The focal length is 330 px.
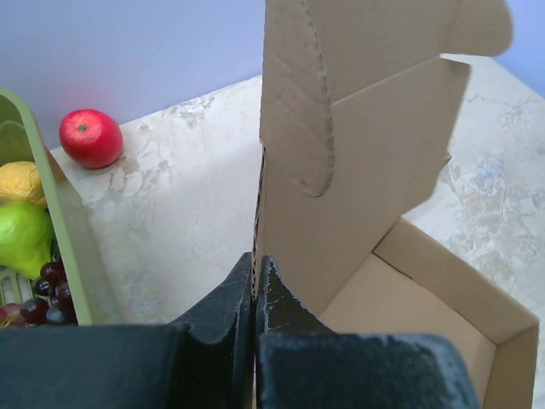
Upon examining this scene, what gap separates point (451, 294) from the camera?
385 millimetres

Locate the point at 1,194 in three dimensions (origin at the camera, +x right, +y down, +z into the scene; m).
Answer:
(-0.308, -0.014, 0.365)

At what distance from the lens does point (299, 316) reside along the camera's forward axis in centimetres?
8.1

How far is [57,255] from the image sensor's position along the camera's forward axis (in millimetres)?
354

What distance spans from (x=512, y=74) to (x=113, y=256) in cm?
76.3

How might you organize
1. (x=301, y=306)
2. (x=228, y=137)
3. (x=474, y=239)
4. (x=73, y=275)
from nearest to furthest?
(x=301, y=306) < (x=73, y=275) < (x=474, y=239) < (x=228, y=137)

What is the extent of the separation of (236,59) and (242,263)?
1.601 ft

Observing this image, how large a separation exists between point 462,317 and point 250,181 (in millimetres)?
320

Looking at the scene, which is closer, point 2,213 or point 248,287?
point 248,287

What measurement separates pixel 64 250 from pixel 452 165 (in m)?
0.517

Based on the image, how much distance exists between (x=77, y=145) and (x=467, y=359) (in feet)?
1.746

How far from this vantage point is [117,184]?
46.1 cm

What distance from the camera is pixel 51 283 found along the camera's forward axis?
323 millimetres

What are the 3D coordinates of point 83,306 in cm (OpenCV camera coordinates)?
(-13.0, 6.6, 22.0)

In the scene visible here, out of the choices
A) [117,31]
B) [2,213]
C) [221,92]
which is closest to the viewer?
[2,213]

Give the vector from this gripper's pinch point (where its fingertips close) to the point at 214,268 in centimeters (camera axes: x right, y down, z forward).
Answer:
(-7.1, 5.2, 26.3)

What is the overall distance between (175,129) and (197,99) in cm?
7.3

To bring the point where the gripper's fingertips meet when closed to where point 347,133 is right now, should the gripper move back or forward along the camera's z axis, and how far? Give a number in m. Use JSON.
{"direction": "forward", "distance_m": 0.068}

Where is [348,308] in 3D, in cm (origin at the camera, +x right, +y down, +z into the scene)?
(8.1, 11.6, 38.0)

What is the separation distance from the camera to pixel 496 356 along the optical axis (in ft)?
1.201

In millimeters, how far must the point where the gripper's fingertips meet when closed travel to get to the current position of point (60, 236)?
179

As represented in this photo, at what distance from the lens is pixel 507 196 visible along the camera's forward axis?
19.35 inches

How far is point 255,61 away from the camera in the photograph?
56.2 cm

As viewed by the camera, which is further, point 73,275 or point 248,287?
point 73,275

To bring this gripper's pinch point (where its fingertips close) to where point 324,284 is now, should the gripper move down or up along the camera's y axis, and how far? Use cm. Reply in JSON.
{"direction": "down", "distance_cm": 4.9}

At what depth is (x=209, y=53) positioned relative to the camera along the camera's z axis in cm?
50.1

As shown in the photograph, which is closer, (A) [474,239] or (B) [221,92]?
(A) [474,239]
